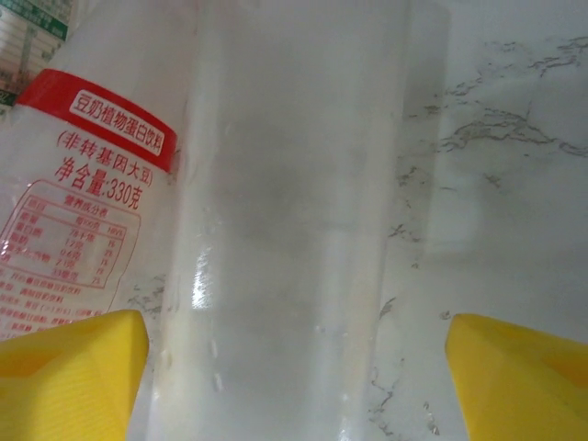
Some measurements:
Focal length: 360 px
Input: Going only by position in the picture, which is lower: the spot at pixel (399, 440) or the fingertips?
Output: the spot at pixel (399, 440)
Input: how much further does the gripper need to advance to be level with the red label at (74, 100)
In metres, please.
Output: 0.030
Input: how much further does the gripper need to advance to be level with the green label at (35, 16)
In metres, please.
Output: 0.049
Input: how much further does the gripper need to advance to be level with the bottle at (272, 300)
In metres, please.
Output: 0.037
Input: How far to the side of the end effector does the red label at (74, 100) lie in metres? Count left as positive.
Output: +0.060
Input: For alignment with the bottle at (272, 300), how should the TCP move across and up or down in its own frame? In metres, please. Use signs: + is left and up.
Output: (+0.010, -0.023)
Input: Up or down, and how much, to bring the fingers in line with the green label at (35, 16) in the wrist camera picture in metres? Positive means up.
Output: +0.073
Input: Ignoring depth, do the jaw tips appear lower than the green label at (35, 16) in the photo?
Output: yes
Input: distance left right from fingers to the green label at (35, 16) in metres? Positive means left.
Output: +0.076
